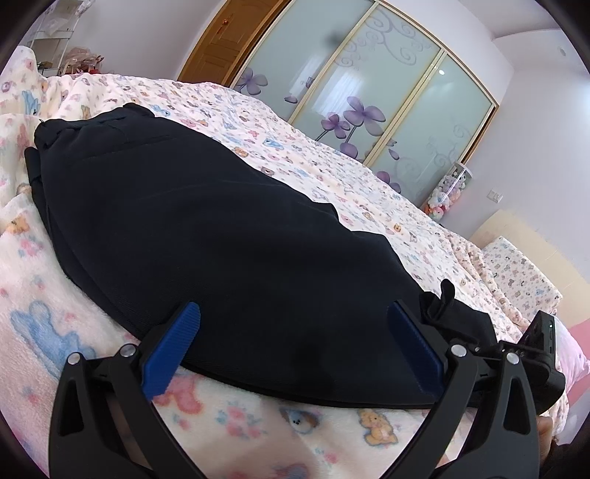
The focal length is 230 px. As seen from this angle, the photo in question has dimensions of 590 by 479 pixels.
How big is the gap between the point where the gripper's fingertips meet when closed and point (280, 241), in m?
0.05

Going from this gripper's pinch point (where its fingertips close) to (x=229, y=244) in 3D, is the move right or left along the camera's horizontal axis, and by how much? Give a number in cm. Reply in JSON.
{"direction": "left", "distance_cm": 4.3}

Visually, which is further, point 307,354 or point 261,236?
point 261,236

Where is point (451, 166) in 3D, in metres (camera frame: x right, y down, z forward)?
(1.663, -0.796, 1.903)

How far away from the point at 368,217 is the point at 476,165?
2.19 meters

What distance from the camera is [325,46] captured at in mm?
1543

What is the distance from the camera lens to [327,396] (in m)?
0.11

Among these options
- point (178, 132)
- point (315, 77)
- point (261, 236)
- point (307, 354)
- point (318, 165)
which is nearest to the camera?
point (307, 354)

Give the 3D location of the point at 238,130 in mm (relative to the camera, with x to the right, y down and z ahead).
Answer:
(-132, -257, 474)

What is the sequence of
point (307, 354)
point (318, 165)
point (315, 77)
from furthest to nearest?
point (315, 77) → point (318, 165) → point (307, 354)

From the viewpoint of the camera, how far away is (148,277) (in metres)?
0.10

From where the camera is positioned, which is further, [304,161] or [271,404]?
[304,161]

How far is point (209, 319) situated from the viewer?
109 millimetres

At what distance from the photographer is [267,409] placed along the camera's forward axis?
0.290ft

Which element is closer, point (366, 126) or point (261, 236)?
point (261, 236)

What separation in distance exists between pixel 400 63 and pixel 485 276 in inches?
79.40

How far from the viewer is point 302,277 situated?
0.16 meters

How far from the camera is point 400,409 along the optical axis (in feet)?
0.39

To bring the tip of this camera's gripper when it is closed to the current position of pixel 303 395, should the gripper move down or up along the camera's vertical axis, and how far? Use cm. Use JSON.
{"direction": "down", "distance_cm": 4.8}

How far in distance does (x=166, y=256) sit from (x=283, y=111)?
2.19 meters

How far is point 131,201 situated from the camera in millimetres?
121

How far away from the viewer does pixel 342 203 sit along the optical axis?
467 mm

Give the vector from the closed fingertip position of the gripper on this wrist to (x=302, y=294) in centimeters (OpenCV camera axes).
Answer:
(0.5, 0.2, 2.0)

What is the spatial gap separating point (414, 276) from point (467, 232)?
170.9 cm

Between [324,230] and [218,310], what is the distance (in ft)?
0.40

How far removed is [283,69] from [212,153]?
215.3 centimetres

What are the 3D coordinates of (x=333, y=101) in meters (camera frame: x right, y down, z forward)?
(0.363, -1.306, 1.821)
